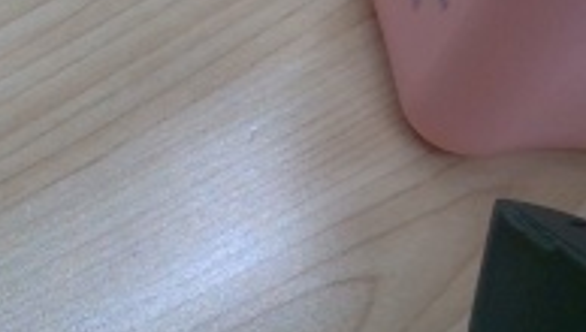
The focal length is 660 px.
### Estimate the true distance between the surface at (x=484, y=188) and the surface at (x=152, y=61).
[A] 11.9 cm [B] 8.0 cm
B

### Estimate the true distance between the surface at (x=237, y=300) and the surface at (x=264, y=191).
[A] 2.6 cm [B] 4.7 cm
A

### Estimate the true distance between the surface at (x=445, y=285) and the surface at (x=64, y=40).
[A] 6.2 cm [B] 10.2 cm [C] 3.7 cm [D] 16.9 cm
B

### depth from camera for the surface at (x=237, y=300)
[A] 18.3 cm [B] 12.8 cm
B

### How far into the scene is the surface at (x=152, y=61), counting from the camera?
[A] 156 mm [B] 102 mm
A

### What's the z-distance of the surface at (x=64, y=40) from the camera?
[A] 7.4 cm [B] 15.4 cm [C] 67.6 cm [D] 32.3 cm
B

